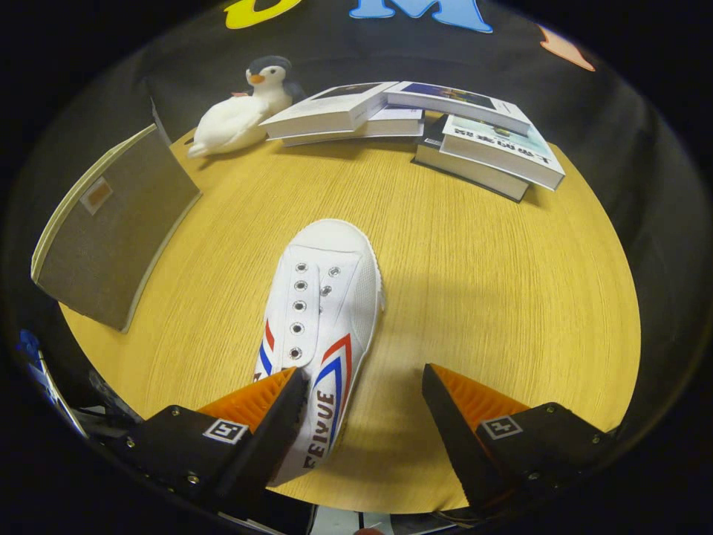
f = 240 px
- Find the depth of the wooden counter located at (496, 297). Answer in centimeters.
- 20.7 cm
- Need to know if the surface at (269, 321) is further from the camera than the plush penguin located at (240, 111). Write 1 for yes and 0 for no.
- 0
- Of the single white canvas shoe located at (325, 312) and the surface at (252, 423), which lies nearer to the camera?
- the surface at (252, 423)
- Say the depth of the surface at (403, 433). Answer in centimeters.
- 15.6 cm
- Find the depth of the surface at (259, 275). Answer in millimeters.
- 247 mm
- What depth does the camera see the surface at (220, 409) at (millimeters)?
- 83 mm
